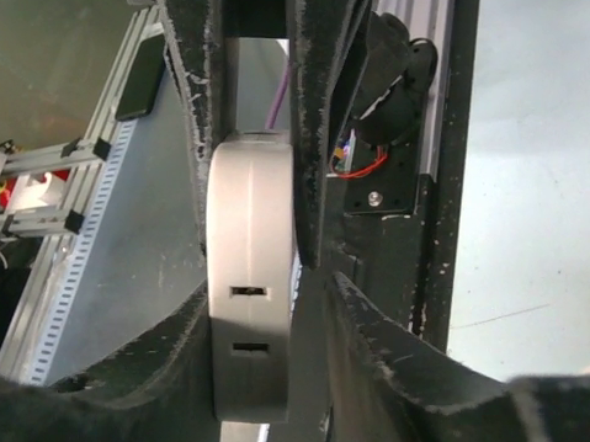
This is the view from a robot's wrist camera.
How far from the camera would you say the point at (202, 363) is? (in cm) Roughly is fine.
8 cm
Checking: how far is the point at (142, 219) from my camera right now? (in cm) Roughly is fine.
70 cm
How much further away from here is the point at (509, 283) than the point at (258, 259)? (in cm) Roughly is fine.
32 cm
